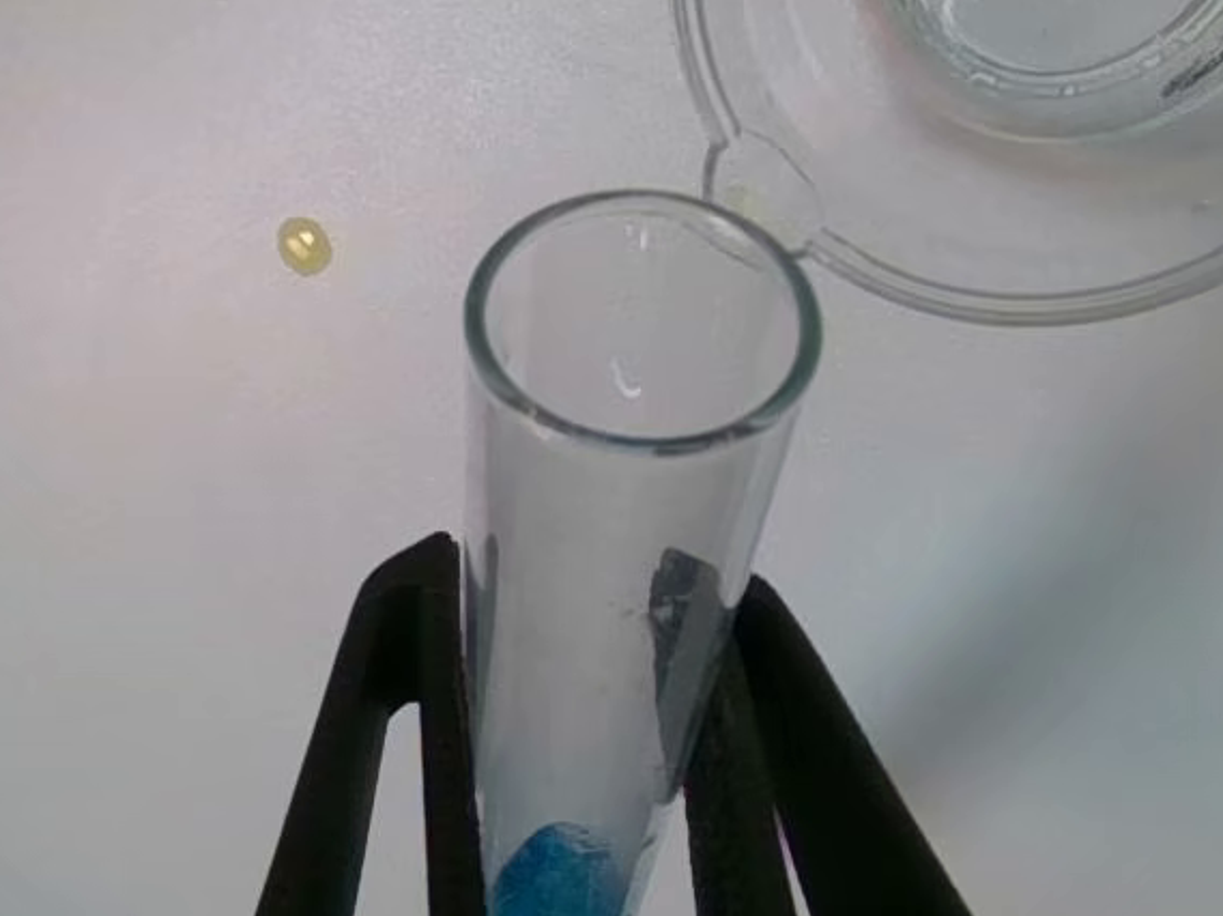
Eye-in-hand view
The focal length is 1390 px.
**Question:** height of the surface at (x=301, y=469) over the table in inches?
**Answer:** 0.0 in

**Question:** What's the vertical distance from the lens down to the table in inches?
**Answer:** 8.9 in

